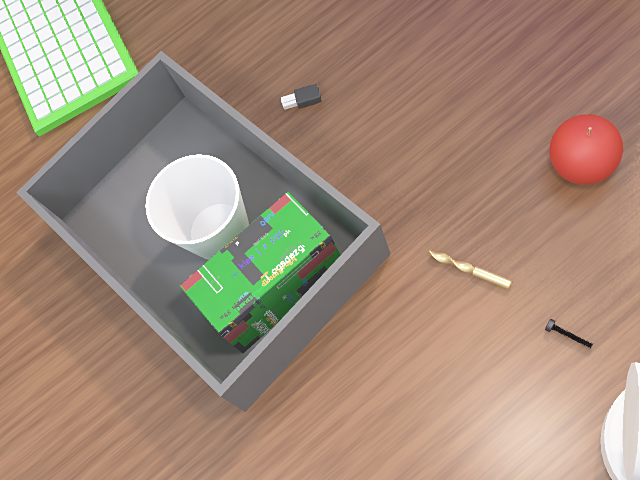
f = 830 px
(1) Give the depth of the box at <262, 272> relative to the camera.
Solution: 28.6 in
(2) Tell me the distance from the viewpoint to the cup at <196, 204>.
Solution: 32.6 in
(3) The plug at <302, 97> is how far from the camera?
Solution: 33.8 in
